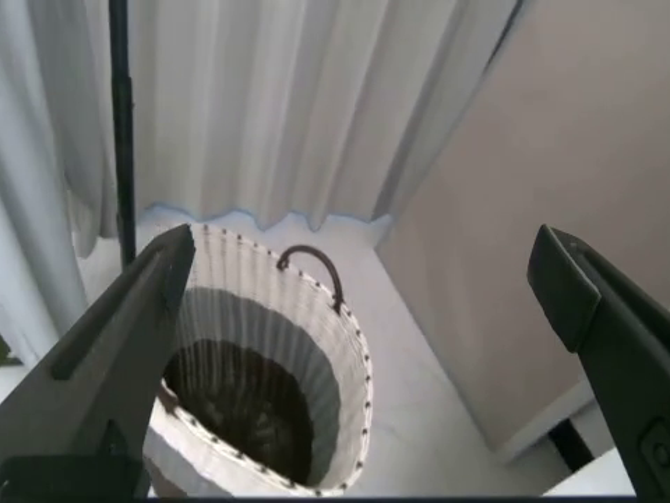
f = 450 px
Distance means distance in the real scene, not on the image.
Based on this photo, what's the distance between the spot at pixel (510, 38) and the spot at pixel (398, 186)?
About 67.2 cm, straight-line.
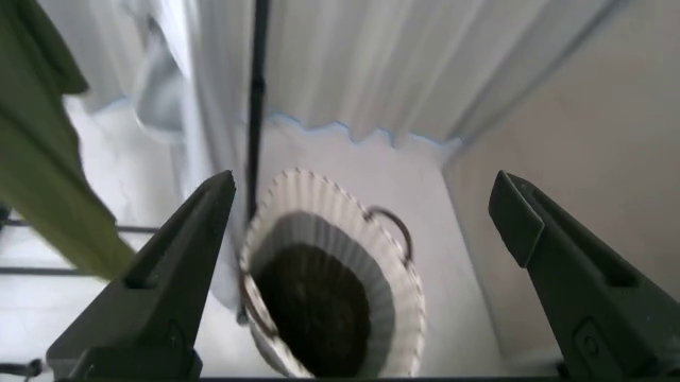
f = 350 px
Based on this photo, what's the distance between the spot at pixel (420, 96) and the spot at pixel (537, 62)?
About 43.0 cm, straight-line.
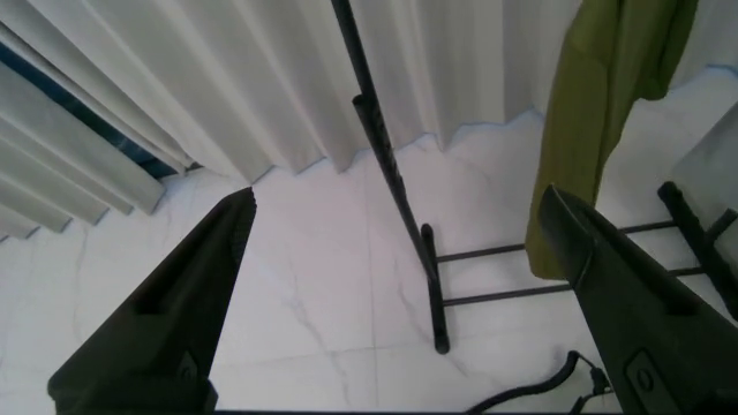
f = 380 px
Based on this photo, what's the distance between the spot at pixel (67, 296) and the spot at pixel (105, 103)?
About 84.7 cm, straight-line.
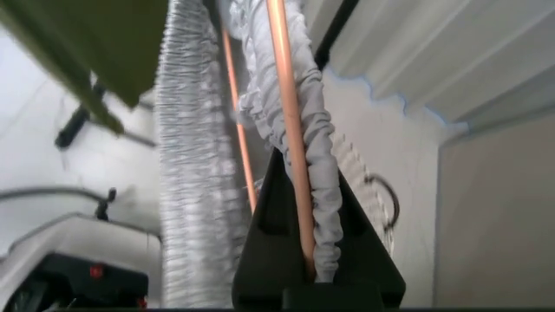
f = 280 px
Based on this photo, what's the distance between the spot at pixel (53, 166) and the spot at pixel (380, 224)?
About 112.3 cm, straight-line.
